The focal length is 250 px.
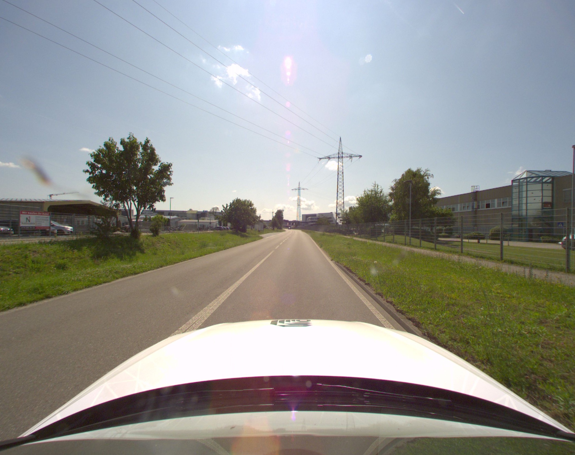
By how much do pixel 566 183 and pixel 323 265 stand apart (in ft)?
164

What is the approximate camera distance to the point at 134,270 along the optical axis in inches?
333

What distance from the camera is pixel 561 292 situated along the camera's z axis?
490 centimetres

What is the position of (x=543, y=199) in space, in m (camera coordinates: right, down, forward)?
(40.51, -4.45, 39.00)

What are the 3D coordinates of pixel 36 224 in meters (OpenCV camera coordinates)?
(-20.16, -0.23, 19.82)

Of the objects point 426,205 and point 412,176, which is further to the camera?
point 426,205

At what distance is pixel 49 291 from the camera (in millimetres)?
5692

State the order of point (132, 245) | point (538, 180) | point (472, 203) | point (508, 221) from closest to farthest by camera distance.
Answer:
point (508, 221) < point (132, 245) < point (538, 180) < point (472, 203)

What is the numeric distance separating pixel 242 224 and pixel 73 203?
24307 millimetres

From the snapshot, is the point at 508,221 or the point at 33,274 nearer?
the point at 33,274

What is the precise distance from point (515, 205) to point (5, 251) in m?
61.6

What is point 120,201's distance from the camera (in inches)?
518

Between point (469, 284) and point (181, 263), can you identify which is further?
point (181, 263)

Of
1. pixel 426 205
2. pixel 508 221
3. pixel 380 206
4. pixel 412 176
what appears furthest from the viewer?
pixel 380 206

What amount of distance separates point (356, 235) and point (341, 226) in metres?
10.9

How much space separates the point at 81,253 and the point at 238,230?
99.7ft

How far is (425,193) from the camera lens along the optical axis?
94.5 feet

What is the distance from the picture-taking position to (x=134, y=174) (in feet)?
48.2

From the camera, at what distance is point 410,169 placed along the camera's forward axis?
120ft

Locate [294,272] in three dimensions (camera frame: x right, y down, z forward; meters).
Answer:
(0.26, 1.51, 8.44)

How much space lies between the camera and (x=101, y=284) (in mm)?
6871

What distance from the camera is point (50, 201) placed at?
32087mm

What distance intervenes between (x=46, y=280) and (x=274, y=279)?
6245 mm
